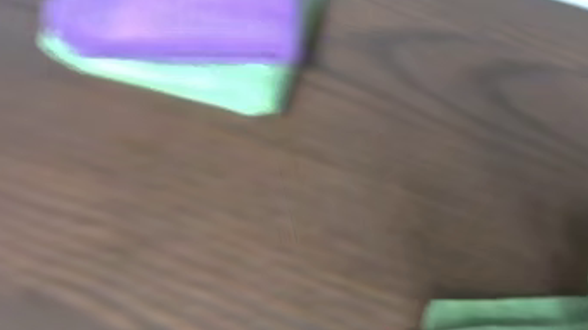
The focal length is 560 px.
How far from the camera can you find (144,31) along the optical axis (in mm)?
388

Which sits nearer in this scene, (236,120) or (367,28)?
(236,120)

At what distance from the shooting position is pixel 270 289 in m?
0.35

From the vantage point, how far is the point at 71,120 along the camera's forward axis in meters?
0.42

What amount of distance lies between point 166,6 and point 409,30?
0.576ft

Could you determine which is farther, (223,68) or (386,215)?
(223,68)

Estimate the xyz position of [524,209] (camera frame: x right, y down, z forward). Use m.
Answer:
(0.155, 0.029, 0.358)

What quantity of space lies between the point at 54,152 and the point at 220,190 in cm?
11.3

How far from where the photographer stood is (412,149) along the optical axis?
0.39 metres

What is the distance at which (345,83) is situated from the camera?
0.42 m

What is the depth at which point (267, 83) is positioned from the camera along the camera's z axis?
398 mm

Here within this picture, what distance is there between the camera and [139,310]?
1.135ft

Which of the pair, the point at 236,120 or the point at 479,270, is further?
the point at 236,120

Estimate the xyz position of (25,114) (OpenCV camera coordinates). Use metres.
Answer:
(-0.178, -0.032, 0.420)

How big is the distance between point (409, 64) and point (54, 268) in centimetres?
27.5

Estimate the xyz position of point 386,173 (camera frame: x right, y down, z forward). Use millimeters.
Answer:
(64, 6, 379)

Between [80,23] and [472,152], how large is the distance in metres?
0.27

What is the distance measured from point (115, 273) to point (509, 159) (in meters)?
0.27

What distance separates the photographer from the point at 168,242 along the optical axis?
36.6 cm

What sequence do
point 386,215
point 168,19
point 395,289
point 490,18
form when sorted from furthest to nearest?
point 490,18 → point 168,19 → point 386,215 → point 395,289

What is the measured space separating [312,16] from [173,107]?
0.418ft

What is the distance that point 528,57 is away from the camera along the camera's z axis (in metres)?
0.42

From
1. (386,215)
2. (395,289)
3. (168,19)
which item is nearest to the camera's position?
(395,289)
